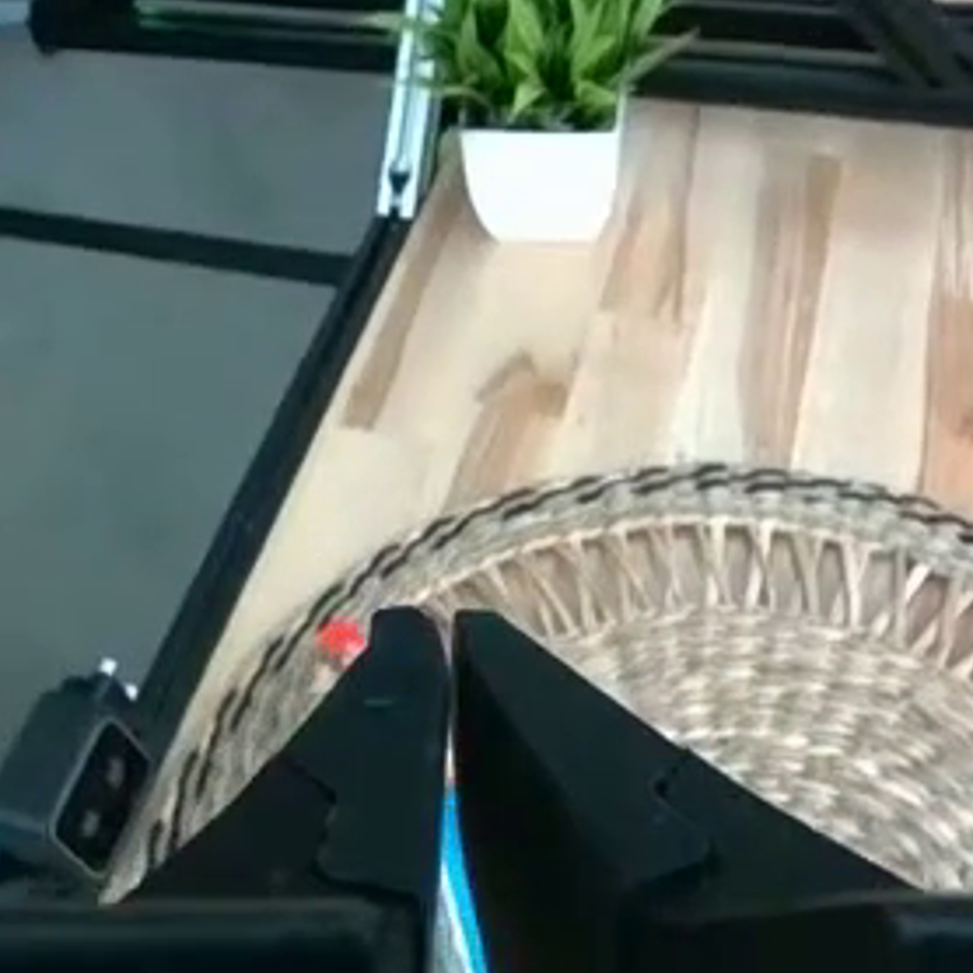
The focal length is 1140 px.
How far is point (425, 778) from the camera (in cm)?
7.1
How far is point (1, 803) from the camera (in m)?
0.341
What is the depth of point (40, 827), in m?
0.335
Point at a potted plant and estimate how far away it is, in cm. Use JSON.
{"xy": [540, 43], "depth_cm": 42.9}
